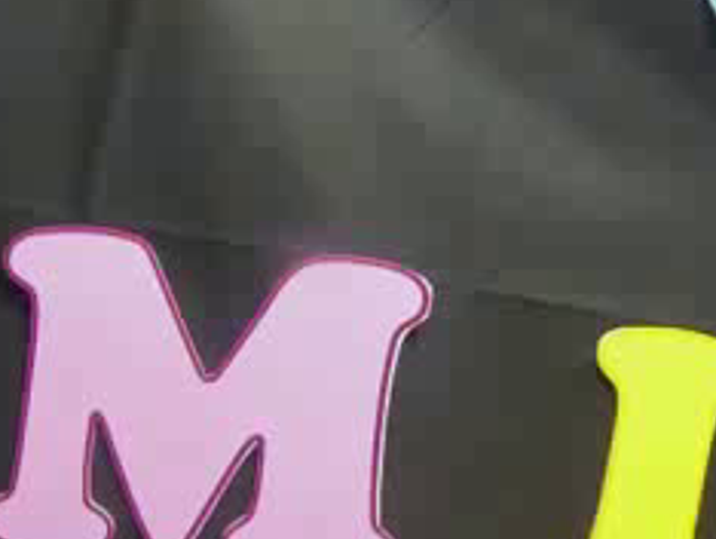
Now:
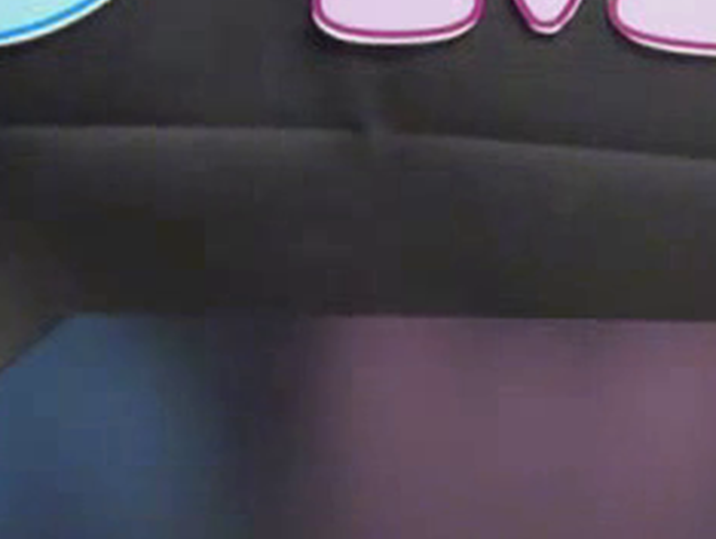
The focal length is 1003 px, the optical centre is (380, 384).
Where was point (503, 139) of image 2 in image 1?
out of view
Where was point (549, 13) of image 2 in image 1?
out of view
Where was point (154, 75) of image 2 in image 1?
out of view
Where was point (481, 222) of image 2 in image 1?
out of view
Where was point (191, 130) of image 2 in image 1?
out of view
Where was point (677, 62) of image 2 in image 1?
out of view
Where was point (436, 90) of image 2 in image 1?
out of view
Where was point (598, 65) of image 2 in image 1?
out of view
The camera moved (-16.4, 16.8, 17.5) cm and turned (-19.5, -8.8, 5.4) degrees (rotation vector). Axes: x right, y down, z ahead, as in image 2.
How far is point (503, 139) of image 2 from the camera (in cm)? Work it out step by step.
Same point in image 1: out of view, so can't triangulate
Estimated depth: about 66.8 cm
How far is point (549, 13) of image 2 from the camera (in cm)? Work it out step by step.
Same point in image 1: out of view, so can't triangulate
Estimated depth: about 63.8 cm
